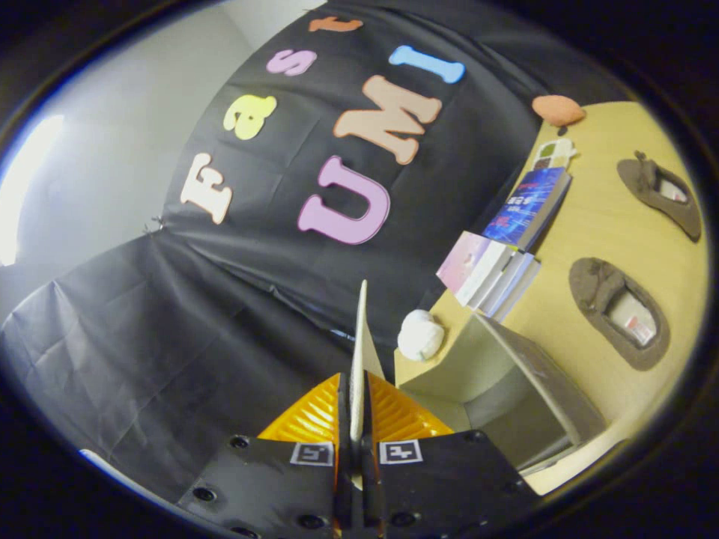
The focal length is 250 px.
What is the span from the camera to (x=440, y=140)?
753 millimetres

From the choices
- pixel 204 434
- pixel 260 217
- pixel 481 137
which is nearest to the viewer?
pixel 204 434

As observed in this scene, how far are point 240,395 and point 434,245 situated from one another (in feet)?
2.939

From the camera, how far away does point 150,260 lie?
787 mm

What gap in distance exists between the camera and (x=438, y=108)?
693 mm

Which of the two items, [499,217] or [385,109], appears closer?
[499,217]

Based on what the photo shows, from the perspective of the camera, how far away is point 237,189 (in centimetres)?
89.1

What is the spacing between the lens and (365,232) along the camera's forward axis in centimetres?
92.6

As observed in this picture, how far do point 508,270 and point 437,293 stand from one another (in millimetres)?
562

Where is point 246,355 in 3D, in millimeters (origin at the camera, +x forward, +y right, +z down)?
(677, -358, 309)

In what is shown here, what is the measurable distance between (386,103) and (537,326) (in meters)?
0.925

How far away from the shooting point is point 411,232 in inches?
35.72

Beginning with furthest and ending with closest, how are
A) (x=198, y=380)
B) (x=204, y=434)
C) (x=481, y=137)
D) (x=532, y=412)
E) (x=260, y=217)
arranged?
(x=260, y=217), (x=481, y=137), (x=198, y=380), (x=204, y=434), (x=532, y=412)

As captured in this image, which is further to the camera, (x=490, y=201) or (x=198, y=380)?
(x=490, y=201)

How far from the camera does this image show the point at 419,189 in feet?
2.748

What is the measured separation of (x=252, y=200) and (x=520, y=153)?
3.645 ft

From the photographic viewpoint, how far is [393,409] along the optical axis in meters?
0.081

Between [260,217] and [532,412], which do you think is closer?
[532,412]

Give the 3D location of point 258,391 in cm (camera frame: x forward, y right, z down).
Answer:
(59.5, -29.9, 41.1)

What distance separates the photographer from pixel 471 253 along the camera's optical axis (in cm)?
56.6

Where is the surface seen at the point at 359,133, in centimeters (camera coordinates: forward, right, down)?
(77.2, 0.3, -57.3)

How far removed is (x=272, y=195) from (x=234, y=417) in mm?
901

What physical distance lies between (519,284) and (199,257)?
1173mm
